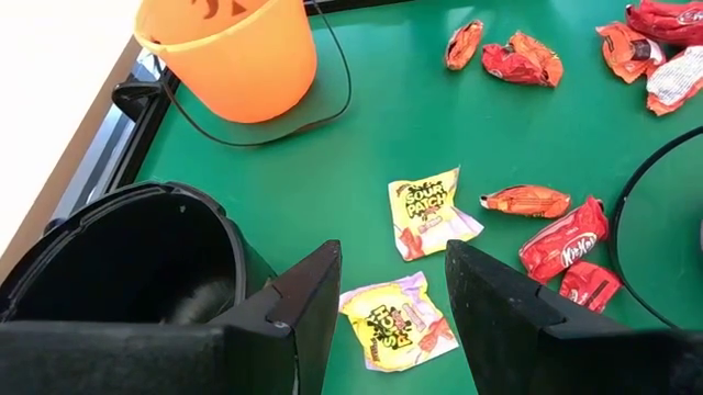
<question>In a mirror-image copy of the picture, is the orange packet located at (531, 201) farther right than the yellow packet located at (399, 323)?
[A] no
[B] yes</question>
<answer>A</answer>
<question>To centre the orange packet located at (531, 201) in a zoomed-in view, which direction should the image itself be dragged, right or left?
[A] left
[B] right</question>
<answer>A</answer>
